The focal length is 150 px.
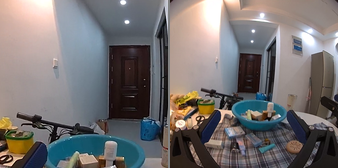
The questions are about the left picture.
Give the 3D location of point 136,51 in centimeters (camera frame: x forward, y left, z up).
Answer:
(403.7, -147.0, 96.1)

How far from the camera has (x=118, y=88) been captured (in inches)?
166.44

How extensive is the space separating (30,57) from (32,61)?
47 millimetres

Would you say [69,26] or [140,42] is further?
[140,42]

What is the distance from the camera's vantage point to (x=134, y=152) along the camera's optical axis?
0.465 m

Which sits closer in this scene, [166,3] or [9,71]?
[9,71]

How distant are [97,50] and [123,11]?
996 millimetres

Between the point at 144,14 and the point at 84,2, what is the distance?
1.184 m

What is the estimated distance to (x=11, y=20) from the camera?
0.942m

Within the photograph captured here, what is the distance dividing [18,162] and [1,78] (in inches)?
38.79

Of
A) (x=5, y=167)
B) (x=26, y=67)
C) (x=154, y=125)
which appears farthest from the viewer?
(x=154, y=125)

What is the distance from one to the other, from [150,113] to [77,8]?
324.2 centimetres

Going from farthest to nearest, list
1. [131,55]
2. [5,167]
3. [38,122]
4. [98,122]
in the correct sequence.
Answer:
1. [131,55]
2. [98,122]
3. [38,122]
4. [5,167]

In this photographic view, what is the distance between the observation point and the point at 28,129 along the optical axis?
1.139 m

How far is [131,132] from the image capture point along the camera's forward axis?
2.991m

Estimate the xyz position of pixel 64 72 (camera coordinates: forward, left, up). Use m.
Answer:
(1.787, 0.237, 0.135)

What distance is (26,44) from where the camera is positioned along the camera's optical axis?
3.746 feet

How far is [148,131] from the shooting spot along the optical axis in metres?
2.499

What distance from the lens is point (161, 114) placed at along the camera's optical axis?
2.699m

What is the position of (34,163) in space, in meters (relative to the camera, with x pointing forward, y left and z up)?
(0.088, 0.036, -0.053)

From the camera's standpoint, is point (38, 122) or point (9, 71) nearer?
point (38, 122)

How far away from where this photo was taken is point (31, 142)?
0.646 metres

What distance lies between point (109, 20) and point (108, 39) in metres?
1.202
